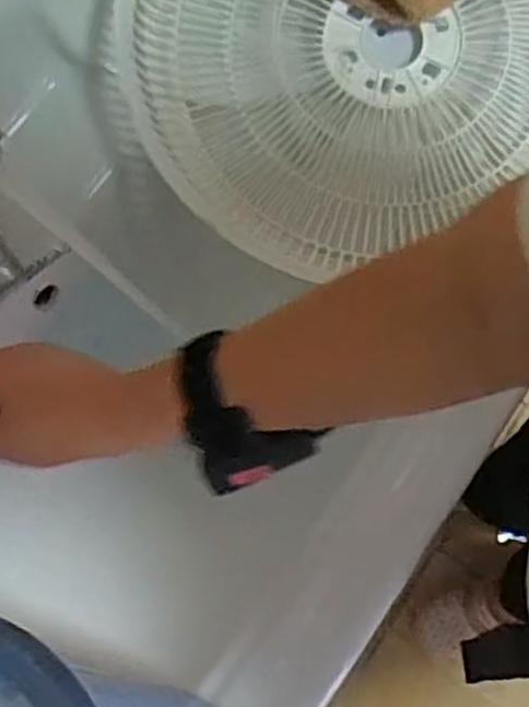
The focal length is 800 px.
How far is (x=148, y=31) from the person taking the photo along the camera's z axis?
58.9 cm

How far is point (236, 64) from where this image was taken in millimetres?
608

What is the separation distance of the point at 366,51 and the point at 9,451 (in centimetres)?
37.7

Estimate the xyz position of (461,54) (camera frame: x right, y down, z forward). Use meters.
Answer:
(0.146, -0.221, 0.575)

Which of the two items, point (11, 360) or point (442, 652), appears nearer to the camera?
point (11, 360)

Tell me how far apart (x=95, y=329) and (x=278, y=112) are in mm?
226

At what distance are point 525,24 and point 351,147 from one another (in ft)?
0.519

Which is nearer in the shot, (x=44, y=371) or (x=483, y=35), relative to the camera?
(x=44, y=371)

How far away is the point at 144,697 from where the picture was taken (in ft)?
1.699

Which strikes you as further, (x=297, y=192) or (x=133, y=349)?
(x=133, y=349)

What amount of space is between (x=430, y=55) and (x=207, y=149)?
18.0cm

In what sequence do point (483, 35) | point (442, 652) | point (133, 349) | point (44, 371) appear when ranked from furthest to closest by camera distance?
point (442, 652)
point (133, 349)
point (483, 35)
point (44, 371)

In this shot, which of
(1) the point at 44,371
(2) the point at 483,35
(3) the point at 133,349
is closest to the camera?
(1) the point at 44,371

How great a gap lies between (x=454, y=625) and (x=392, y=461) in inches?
30.35

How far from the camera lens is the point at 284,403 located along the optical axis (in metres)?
0.417

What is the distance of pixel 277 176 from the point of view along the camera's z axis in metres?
0.600

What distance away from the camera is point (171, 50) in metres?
0.604

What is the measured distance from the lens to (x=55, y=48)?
0.599 metres

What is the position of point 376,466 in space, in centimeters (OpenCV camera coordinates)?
(8.5, 8.5, 59.5)

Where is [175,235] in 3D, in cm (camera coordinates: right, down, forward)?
(-7.1, -9.7, 66.4)

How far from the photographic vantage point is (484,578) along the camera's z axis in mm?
1300

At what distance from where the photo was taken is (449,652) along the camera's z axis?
1241mm

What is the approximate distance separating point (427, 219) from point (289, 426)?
0.789ft
